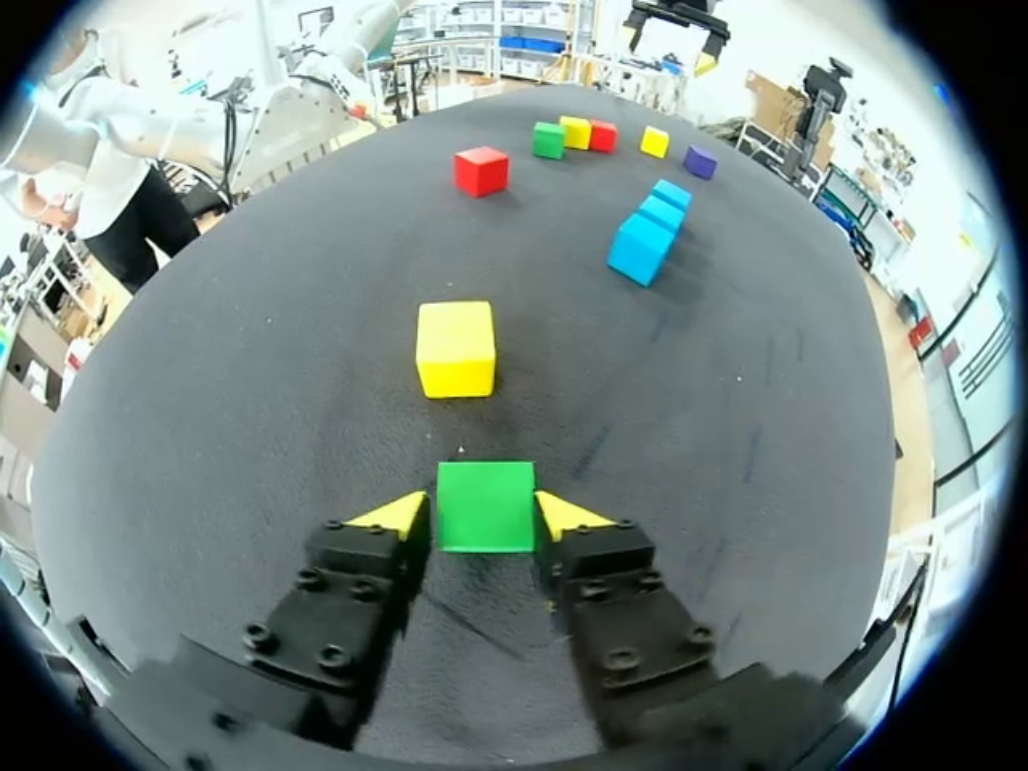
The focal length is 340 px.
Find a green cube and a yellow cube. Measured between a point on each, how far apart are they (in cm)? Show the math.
Green cube: pixel (484, 498), depth: about 10.2 cm
Yellow cube: pixel (455, 357), depth: about 12.7 cm
Offset in the image plane: about 4.7 cm
Depth offset = 12.7 - 10.2 = 2.5 cm
Distance = sqrt(offset in the image plane^2 + depth offset^2) = sqrt(4.7^2 + 2.5^2) = 5.3 cm
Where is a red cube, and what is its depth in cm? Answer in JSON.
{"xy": [484, 167], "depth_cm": 21.6}
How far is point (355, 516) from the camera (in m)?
0.121
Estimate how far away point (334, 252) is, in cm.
20.1
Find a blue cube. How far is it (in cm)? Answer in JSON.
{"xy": [644, 241], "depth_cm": 17.5}
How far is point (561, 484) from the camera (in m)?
0.131
